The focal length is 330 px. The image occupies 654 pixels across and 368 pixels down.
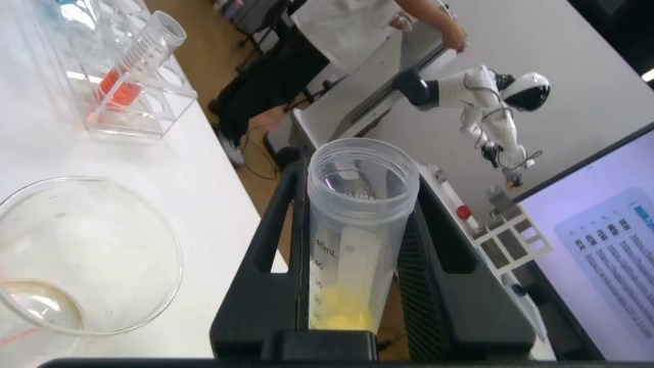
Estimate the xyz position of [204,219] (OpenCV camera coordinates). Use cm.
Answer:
(-13.1, 3.5, 36.2)

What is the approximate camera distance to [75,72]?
0.34 metres

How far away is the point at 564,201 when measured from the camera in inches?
91.86

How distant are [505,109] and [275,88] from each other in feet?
3.63

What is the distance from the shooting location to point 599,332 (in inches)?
89.39

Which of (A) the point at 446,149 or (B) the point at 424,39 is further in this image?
(A) the point at 446,149

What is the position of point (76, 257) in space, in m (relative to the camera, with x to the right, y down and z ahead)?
(-0.168, 0.047, 0.223)

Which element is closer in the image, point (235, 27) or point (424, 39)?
point (424, 39)

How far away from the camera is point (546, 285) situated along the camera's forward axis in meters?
2.41

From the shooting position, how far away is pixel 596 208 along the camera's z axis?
225.4cm

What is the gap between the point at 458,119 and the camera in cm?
301.4

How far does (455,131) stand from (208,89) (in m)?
2.15

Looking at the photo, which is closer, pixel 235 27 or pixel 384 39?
pixel 384 39

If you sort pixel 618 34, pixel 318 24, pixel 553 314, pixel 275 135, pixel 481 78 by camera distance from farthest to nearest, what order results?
1. pixel 618 34
2. pixel 553 314
3. pixel 275 135
4. pixel 481 78
5. pixel 318 24

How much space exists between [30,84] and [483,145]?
2.19 m

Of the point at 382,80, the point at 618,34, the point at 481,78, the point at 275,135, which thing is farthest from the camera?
the point at 618,34

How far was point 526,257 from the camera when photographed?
1605 mm

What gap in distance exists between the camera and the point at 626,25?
3.01m

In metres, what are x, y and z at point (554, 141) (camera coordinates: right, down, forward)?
(1.798, -0.358, 2.571)

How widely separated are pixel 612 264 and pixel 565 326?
0.60 meters

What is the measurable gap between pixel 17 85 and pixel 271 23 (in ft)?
7.41

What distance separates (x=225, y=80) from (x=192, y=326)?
2270 millimetres

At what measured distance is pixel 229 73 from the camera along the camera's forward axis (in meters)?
2.41
